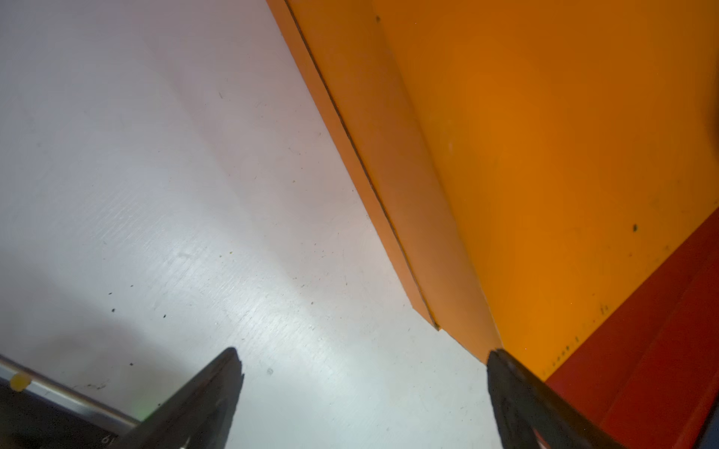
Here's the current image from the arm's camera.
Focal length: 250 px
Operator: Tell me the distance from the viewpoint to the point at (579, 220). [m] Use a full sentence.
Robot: From where the picture was taken, the point at (579, 220) is about 0.124 metres away.
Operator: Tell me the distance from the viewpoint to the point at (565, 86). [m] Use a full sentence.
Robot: From where the picture was taken, the point at (565, 86) is about 0.115 metres away.
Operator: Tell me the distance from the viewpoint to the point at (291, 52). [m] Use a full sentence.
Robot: From where the picture was taken, the point at (291, 52) is about 0.183 metres away.
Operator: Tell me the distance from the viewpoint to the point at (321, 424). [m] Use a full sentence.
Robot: From where the picture was taken, the point at (321, 424) is about 0.224 metres away.
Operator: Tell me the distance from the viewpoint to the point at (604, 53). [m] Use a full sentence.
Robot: From where the picture was taken, the point at (604, 53) is about 0.122 metres away.
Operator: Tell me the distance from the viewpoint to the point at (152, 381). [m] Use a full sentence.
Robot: From where the picture was taken, the point at (152, 381) is about 0.179 metres away.
